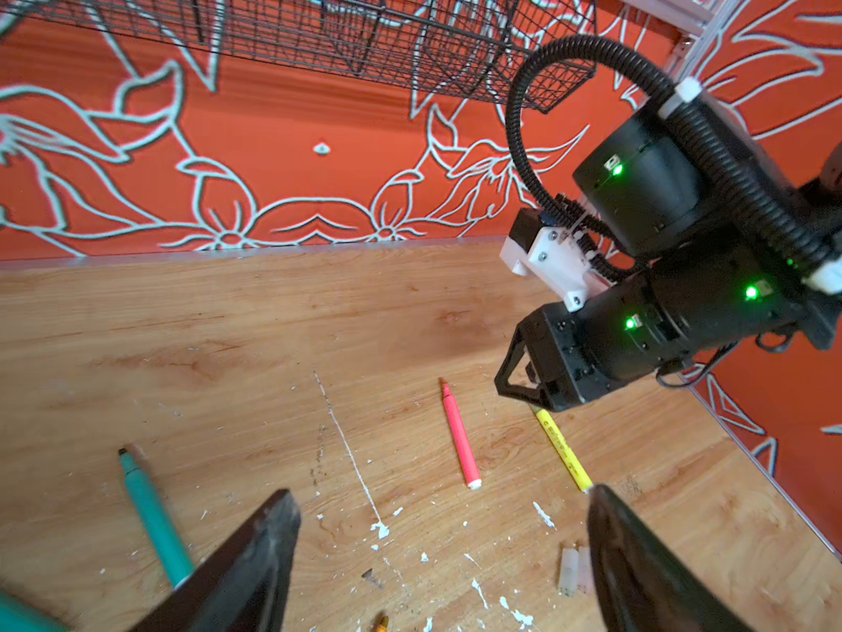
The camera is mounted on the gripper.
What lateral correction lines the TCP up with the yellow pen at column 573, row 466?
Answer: 16.5cm right
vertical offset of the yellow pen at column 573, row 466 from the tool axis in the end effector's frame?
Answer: 25.9cm down
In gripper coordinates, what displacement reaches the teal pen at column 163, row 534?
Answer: 20.8cm left, 18.1cm down, 11.0cm forward
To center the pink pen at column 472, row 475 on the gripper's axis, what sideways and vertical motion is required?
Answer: 4.1cm right, 23.1cm down
